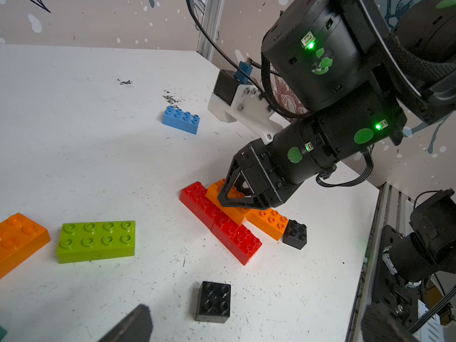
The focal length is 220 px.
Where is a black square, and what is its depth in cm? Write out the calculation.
Location: (295, 233)
Edges: (291, 246), (300, 223)
Size in the image = √((300 - 291)² + (246 - 223)²) = 25 px
Real size ≈ 3.7 cm
Distance = focal length × real size / size in the image = 220 × 3.7 / 25 = 32.6 cm
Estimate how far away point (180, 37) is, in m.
0.690
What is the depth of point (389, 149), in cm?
59.9
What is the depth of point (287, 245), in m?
0.337
